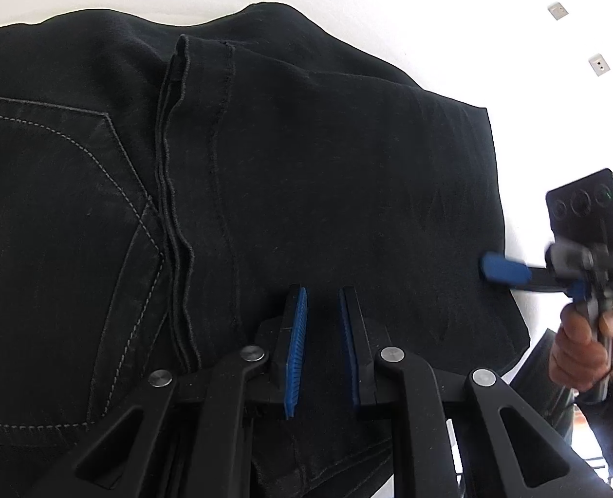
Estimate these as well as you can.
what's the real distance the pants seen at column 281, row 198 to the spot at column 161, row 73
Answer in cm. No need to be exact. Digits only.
8

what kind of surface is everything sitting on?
it's a plain white surface, like a tabletop.

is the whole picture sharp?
no, the right side is a bit blurry

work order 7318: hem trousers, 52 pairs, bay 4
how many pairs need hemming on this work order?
52 pairs

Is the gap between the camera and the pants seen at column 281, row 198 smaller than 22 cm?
yes

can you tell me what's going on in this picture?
a gripper with blue-lined jaws is over some folded black pants, and a hand is holding another gripper off to the right.

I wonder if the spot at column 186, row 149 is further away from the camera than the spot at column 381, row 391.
yes

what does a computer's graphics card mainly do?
renders images for the display

